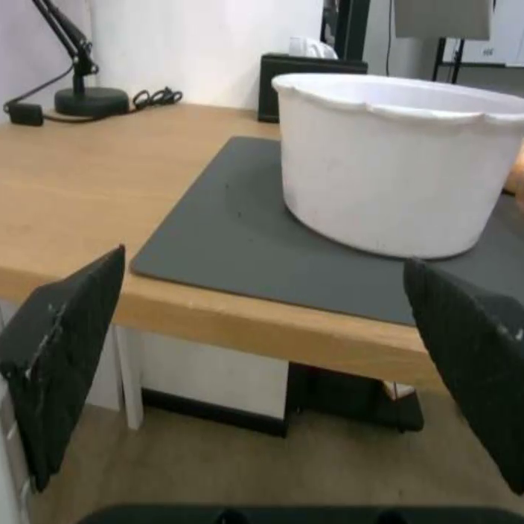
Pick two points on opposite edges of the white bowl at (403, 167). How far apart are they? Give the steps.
True size ≈ 18.0 cm
Edge pixels: (282, 155), (506, 178)
Apparent size = √((506 − 282)² + (178 − 155)²) = 225 px
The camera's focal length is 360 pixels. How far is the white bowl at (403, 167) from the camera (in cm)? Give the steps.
Distance from the camera = focal length × true size / apparent size = 360 × 18.0 / 225 = 28.8 cm
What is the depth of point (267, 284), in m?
0.28
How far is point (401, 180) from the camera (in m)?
0.27
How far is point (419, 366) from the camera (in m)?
0.24
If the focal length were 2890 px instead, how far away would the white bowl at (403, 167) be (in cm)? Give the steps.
Distance from the camera = focal length × true size / apparent size = 2890 × 18.0 / 225 = 231.2 cm
